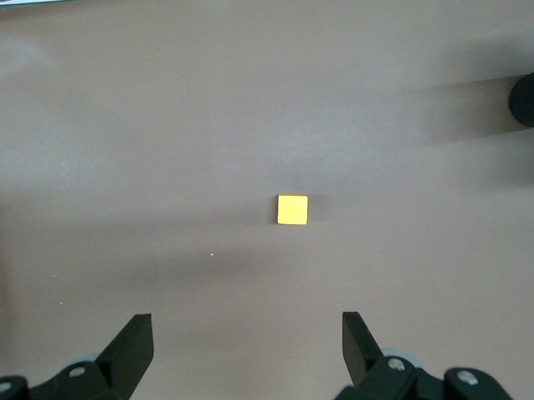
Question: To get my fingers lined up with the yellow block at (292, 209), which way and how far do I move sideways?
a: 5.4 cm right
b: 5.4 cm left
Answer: a

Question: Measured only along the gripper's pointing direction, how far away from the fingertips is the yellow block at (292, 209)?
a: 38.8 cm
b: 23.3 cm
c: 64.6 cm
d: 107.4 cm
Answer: a

